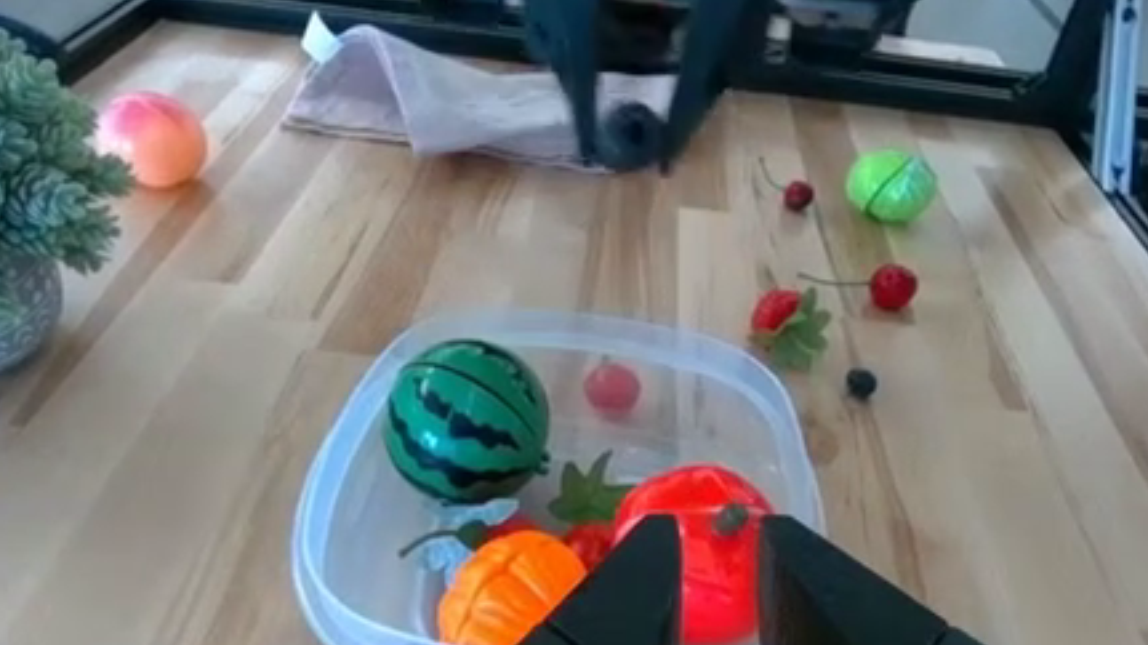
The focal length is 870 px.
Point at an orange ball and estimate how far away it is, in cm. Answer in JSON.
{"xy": [147, 123], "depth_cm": 48.1}
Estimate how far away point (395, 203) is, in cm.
51.8
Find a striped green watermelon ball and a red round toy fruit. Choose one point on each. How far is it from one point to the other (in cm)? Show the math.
Striped green watermelon ball: at (467, 403), depth ≈ 31.5 cm
Red round toy fruit: at (715, 505), depth ≈ 27.5 cm
Difference in the image plane ≈ 9.3 cm
Depth difference = 31.5 − 27.5 = 4.0 cm
Straight-line distance = √(difference in the image plane² + depth difference²) = √(9.3² + 4.0²) = 10.1 cm
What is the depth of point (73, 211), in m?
0.327
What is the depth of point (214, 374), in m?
0.389
